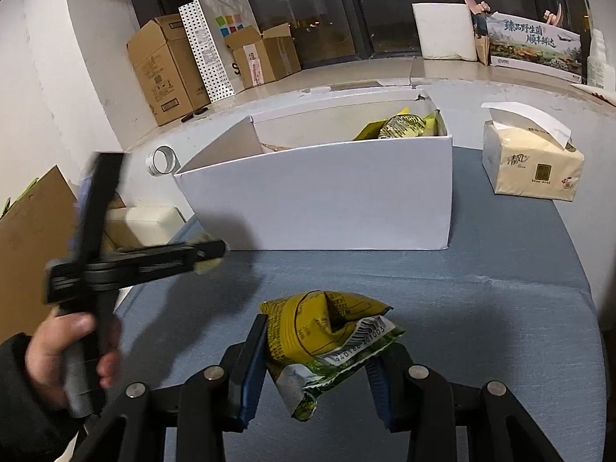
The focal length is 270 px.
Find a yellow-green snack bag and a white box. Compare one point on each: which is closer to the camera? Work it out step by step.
Yellow-green snack bag: at (321, 336), depth ≈ 9.4 cm
White box: at (334, 191), depth ≈ 23.0 cm
Compare the depths: 9.4 < 23.0
Closer to the camera: yellow-green snack bag
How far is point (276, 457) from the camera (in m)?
0.147
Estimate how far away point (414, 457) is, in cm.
4.4
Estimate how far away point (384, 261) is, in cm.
25.7
